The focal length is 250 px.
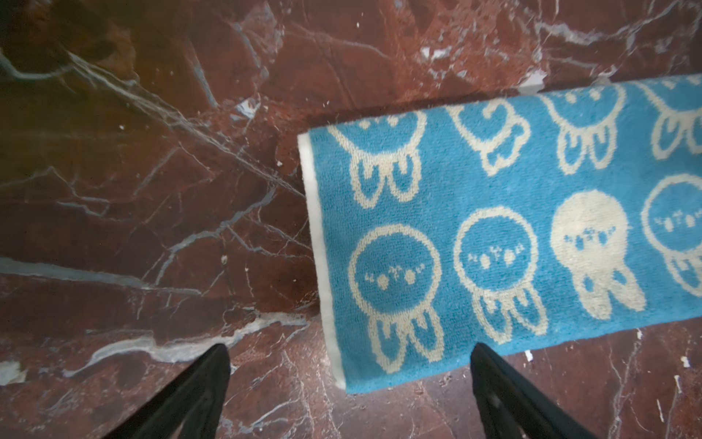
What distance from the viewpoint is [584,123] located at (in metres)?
0.14

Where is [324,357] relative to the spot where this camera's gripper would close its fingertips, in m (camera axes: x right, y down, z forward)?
(-0.014, 0.025, 0.049)

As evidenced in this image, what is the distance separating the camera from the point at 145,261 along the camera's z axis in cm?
13.2

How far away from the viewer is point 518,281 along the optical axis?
0.463 ft

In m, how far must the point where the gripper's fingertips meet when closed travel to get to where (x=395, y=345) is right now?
0.04

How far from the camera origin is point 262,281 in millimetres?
139

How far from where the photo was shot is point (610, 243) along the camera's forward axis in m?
0.15

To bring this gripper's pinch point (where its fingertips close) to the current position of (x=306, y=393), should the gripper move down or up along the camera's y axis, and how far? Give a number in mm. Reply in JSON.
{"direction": "down", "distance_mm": 44}

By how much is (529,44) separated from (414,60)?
0.250 ft

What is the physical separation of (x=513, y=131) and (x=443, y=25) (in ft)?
0.24

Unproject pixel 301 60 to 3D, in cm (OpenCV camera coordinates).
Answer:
(-2.8, -8.4, 14.0)

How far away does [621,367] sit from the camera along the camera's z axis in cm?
16.4

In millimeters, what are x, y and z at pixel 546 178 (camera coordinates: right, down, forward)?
(113, -21, 142)

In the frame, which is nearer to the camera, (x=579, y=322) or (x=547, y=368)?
(x=579, y=322)

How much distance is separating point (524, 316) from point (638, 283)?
7.4cm

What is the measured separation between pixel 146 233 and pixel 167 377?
74mm

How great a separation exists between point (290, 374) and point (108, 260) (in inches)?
4.46

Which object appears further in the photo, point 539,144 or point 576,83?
point 576,83

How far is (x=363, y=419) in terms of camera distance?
14.6cm

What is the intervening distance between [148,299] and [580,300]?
0.782ft

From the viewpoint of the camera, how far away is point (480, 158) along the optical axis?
13.7 centimetres

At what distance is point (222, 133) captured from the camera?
0.446 ft

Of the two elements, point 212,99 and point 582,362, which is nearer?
point 212,99

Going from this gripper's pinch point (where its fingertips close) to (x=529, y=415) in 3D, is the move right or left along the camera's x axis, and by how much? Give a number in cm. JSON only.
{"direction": "right", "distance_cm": 4.7}

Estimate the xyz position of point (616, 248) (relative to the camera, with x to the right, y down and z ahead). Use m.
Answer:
(0.160, 0.017, 0.148)
